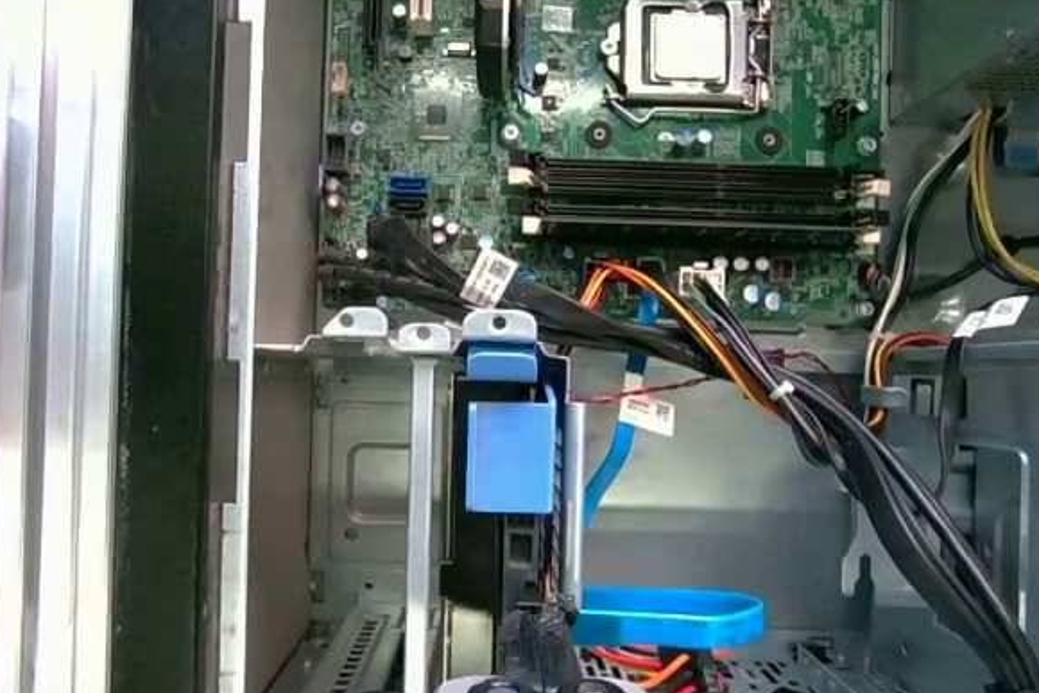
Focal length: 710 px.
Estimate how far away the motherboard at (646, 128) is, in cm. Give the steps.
Actual size ~ 24.3 cm
Endpoints: (326, 128), (880, 128)
Apparent size = 880 - 326 = 554 px
Depth = focal length * actual size / apparent size = 710 * 24.3 / 554 = 31.1 cm
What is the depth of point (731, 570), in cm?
32.5
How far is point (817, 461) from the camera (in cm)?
25.7
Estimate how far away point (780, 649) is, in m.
0.32
